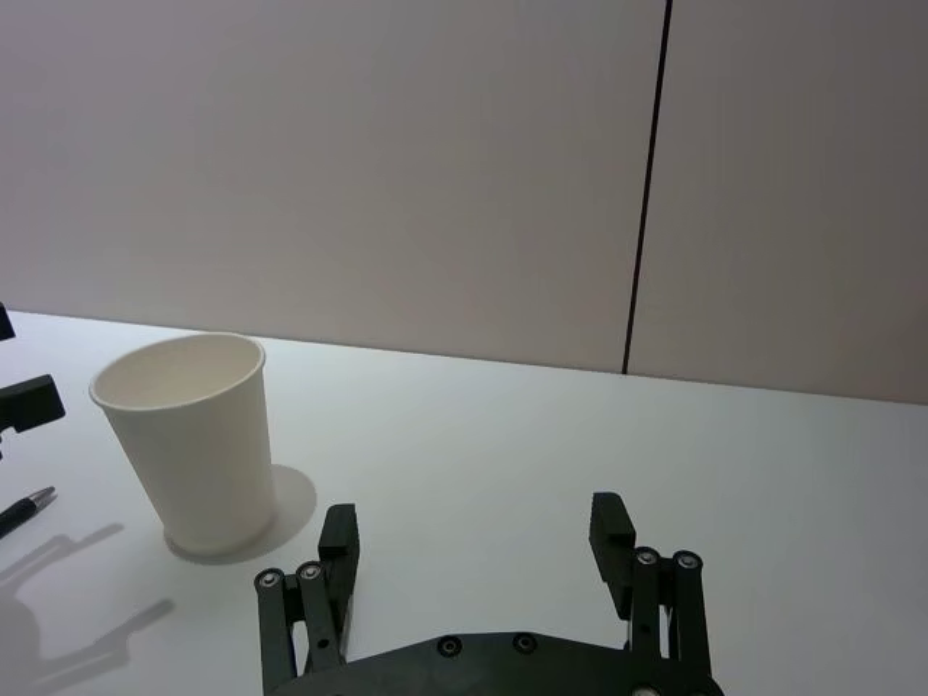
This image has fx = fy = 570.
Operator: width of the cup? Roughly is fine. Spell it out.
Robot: three inches
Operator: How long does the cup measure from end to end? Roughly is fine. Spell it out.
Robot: five inches
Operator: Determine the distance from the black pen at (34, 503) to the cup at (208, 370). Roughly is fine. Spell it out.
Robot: six inches
